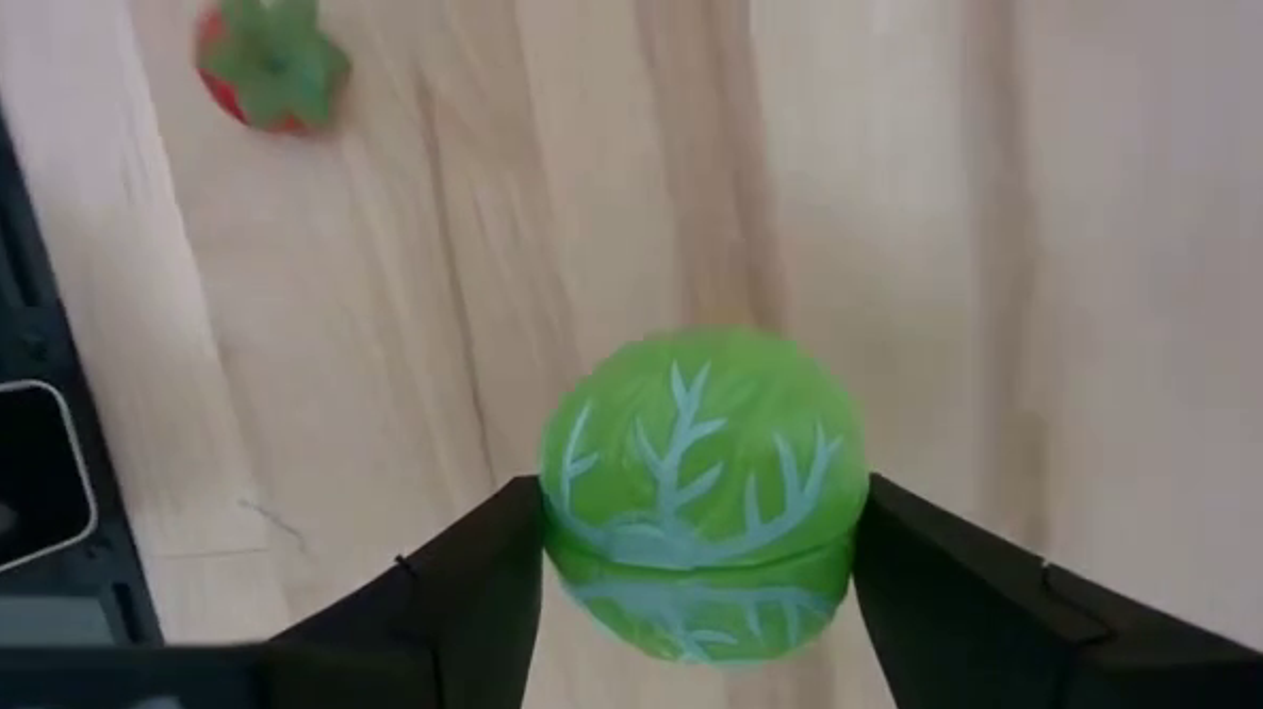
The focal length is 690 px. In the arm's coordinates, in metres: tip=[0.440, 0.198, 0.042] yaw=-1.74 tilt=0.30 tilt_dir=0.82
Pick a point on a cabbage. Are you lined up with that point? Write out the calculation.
Cabbage: pixel (703, 490)
Where the gripper would land: (694, 504)
Gap right in the image ≈ 0.004 m
Gap up in the image ≈ 0.008 m
Image right, in the arm's axes = (cos(yaw), sin(yaw)) = (cos(-1.74), sin(-1.74)) = (-0.168, -0.986)
Image up, in the arm's axes = (-sin(yaw), cos(yaw)) = (0.986, -0.168)
Move = gap right * image right + gap up * image up = 0.004 * (-0.168, -0.986) + 0.008 * (0.986, -0.168) = (0.007, -0.005) m
Target = tip + move = (0.440, 0.198) + (0.007, -0.005) = (0.447, 0.193) m
Length of the move = sqrt(0.007^2 + (-0.005)^2) = 0.009 m
Lined up (within 0.02 m)? 0.009 < 0.02, so yes
